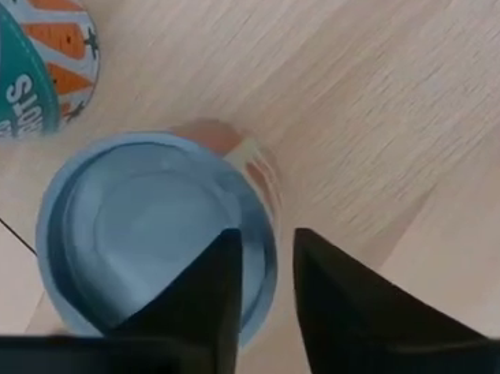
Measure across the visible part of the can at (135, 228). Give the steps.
Physical span ~ 6.1 cm
Endpoints: (37, 225), (273, 234)
Span in pixels = sqrt((273 - 37)**2 + (234 - 225)**2) = 236 px
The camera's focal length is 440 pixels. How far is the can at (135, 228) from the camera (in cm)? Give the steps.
Depth = focal length * physical span / span in pixels = 440 * 6.1 / 236 = 11.4 cm
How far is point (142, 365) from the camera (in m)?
0.036
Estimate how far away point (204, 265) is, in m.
0.083
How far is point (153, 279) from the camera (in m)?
0.125
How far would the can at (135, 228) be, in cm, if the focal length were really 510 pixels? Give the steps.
Depth = focal length * physical span / span in pixels = 510 * 6.1 / 236 = 13.2 cm
